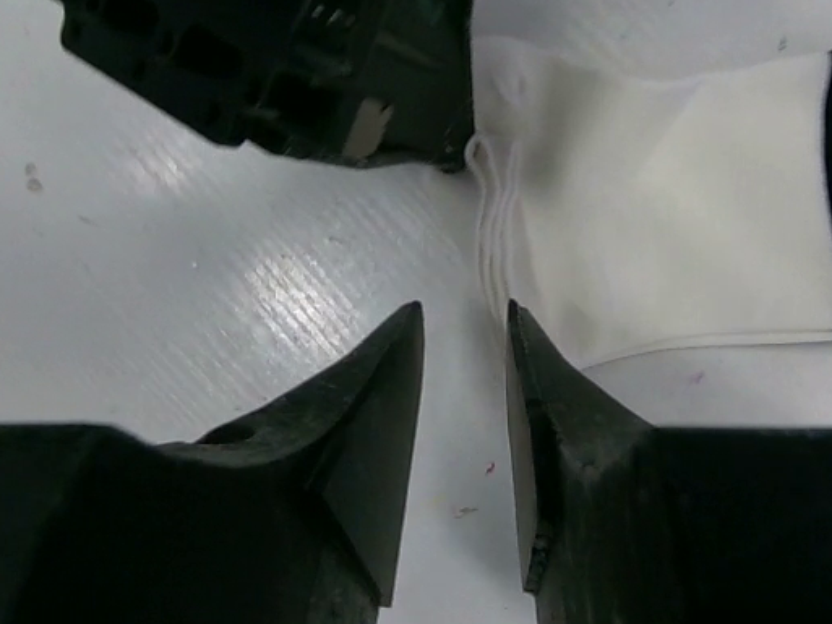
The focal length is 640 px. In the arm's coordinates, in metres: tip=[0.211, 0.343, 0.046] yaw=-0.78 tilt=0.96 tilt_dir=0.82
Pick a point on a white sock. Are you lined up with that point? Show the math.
White sock: pixel (801, 198)
Where the gripper would land if lowered straight down: (472, 317)
Error right in the image ~ 0.094 m
Error up in the image ~ 0.035 m
Image right, in the arm's axes = (cos(yaw), sin(yaw)) = (cos(-0.78), sin(-0.78)) = (0.711, -0.703)
Image up, in the arm's axes = (-sin(yaw), cos(yaw)) = (0.703, 0.711)
Move = error right * image right + error up * image up = 0.094 * (0.711, -0.703) + 0.035 * (0.703, 0.711) = (0.091, -0.041) m
New position = tip + move = (0.211, 0.343) + (0.091, -0.041) = (0.302, 0.302) m
Distance to move = sqrt(0.091**2 + (-0.041)**2) = 0.100 m
Lined up (within 0.02 m)? 0.100 >= 0.02, so no
